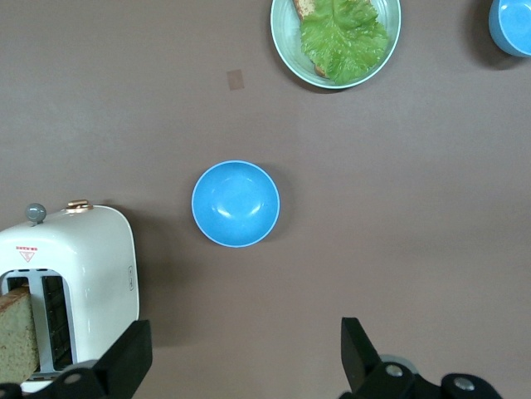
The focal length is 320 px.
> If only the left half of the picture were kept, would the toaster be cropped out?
no
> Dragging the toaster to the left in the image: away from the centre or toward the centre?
away from the centre
